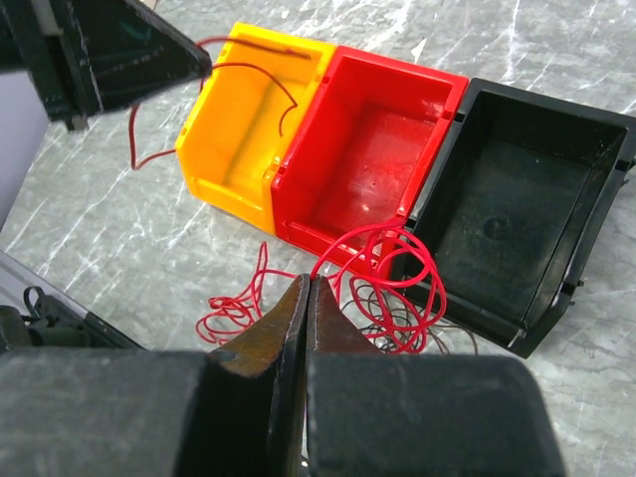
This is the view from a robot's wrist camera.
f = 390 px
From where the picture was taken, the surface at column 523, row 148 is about 341 millimeters away.
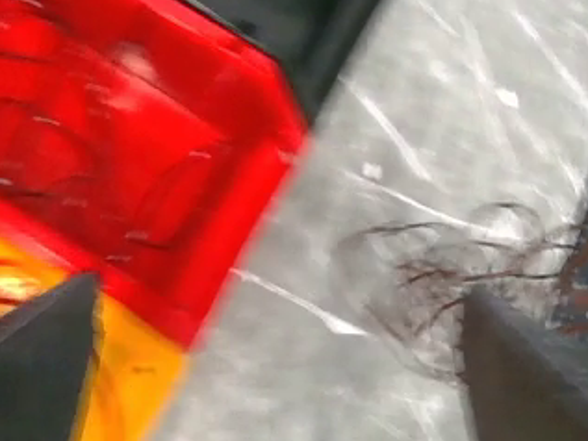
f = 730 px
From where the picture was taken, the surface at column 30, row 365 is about 113 millimeters away.
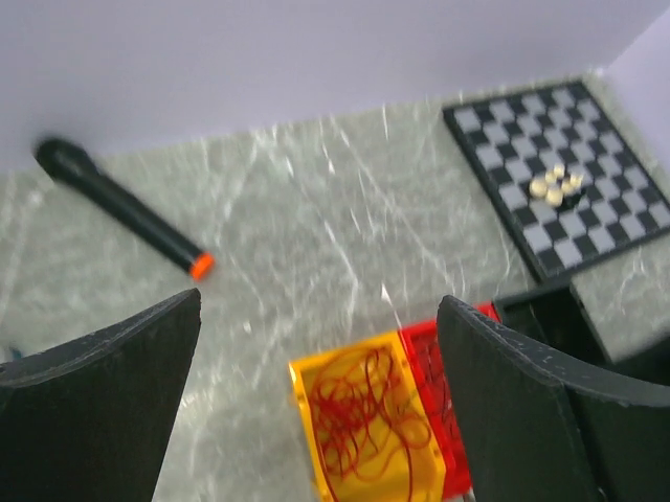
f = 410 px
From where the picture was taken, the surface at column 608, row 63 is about 795 millimeters away.
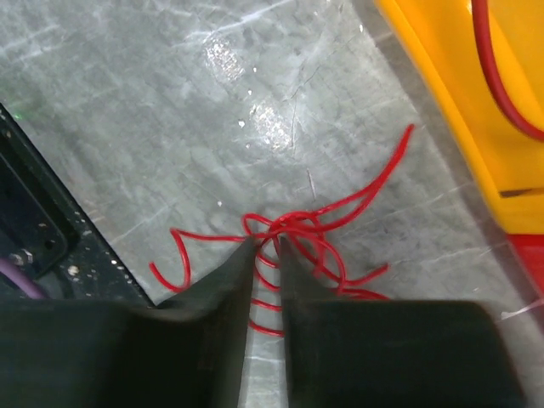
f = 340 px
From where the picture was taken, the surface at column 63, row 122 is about 194 millimeters away.
